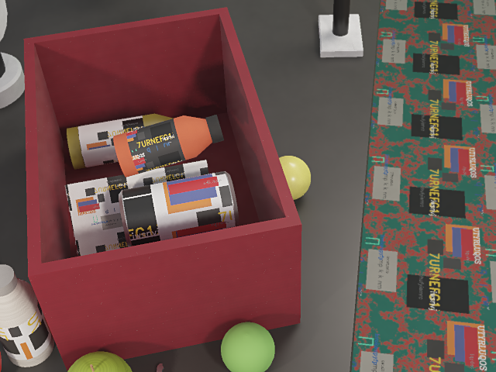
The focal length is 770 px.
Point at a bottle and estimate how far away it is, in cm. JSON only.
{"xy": [165, 143], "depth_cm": 83.7}
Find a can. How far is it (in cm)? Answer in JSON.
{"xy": [178, 208], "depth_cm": 81.1}
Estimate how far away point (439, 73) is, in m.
2.456
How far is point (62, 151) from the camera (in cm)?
105.2
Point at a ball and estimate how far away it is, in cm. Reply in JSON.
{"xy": [247, 348], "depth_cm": 78.3}
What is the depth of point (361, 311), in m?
1.852
